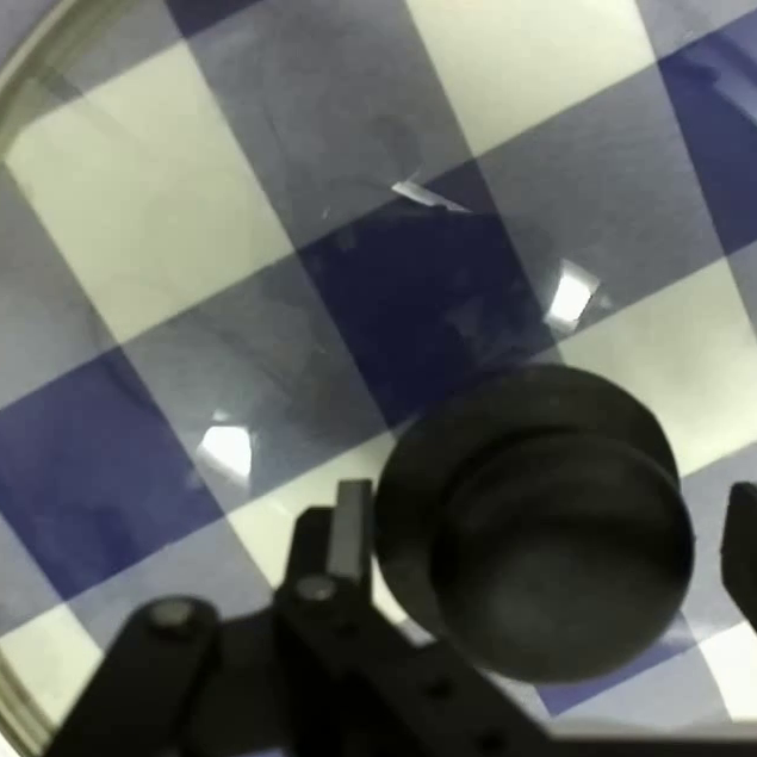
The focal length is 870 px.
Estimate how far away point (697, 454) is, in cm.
20.5
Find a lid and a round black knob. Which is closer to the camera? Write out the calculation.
Lid: at (299, 210), depth ≈ 17.6 cm
Round black knob: at (533, 520), depth ≈ 14.4 cm
Depths: 14.4 < 17.6
Closer to the camera: round black knob
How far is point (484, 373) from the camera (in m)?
0.192
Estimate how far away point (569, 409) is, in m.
0.158
